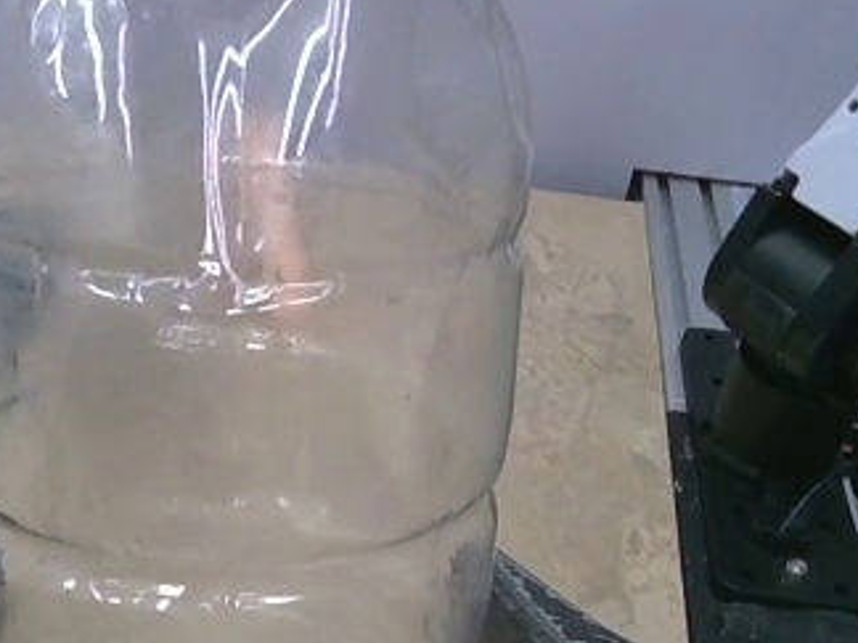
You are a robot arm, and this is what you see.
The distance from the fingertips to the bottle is 0.080 m.
